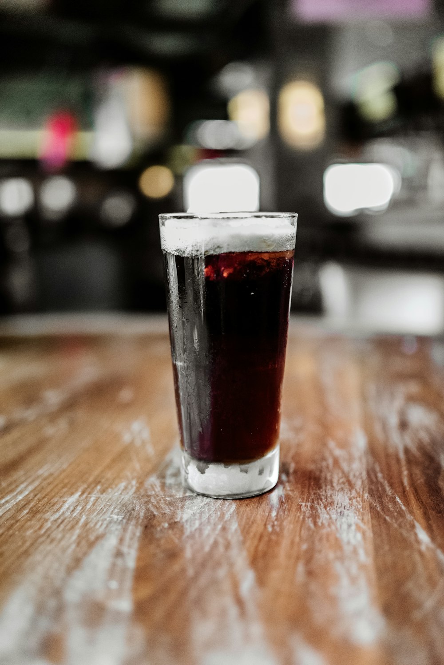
Grasp planning: width of the clear glass at pixel 229,342? Measure in inches. Digits only.
2.4
Tell me how long the clear glass at pixel 229,342 is, end to end. Measure in inches. Digits only.
6.0
What is the maximum extent of the white foam head? Measure in inches. Digits only.
2.8
